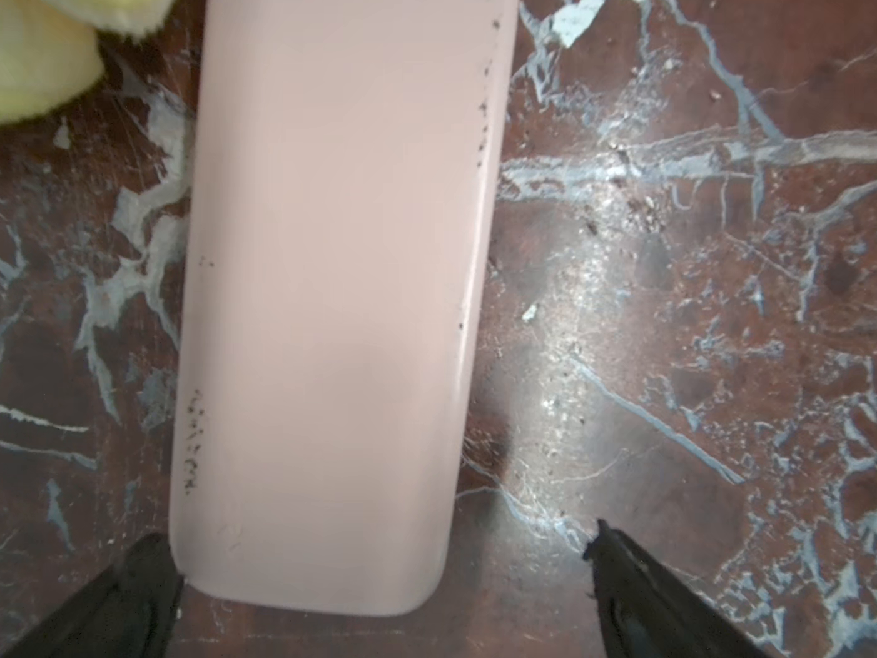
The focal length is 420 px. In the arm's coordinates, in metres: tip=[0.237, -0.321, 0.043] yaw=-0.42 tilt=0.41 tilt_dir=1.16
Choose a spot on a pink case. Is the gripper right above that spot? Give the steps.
Pink case: at (360, 37)
Where the gripper would land: (382, 547)
Offset right in the picture ≈ -0.004 m
Offset up in the picture ≈ 0.108 m
Picture right, in the arm's axes = (cos(yaw), sin(yaw)) = (cos(-0.42), sin(-0.42)) = (0.913, -0.408)
Picture up, in the arm's axes = (-sin(yaw), cos(yaw)) = (0.408, 0.913)
Move = offset right * picture right + offset up * picture up = -0.004 * (0.913, -0.408) + 0.108 * (0.408, 0.913) = (0.040, 0.100) m
New position = tip + move = (0.237, -0.321) + (0.040, 0.100) = (0.277, -0.221) m
Length of the move = sqrt(0.040^2 + 0.100^2) = 0.108 m
Lined up (within 0.02 m)? 0.108 >= 0.02, so no
